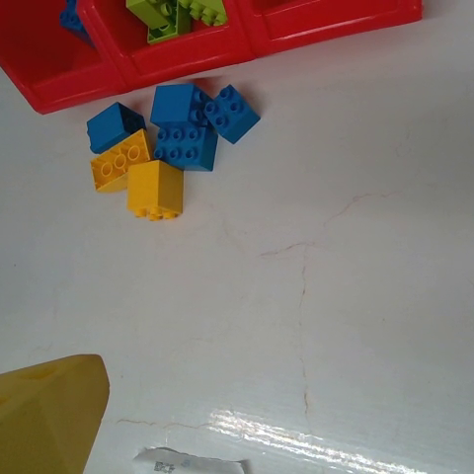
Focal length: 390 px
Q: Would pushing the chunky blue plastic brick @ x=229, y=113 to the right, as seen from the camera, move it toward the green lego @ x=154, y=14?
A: no
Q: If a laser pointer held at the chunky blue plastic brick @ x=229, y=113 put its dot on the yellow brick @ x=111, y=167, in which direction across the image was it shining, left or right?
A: left
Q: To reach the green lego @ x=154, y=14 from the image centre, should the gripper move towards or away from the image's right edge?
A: away from
